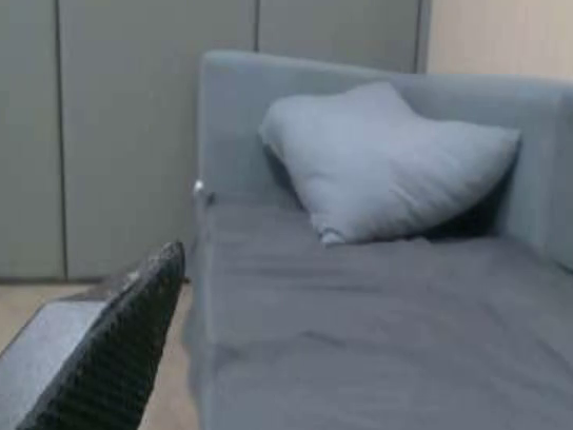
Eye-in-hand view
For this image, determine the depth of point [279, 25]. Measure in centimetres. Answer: Roughly 172.8cm
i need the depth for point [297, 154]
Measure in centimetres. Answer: Roughly 122.1cm
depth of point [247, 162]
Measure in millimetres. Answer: Roughly 1631mm
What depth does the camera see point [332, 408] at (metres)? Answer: Roughly 0.485m
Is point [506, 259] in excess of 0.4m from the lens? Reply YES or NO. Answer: YES
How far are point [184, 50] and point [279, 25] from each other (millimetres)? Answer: Roughly 304mm
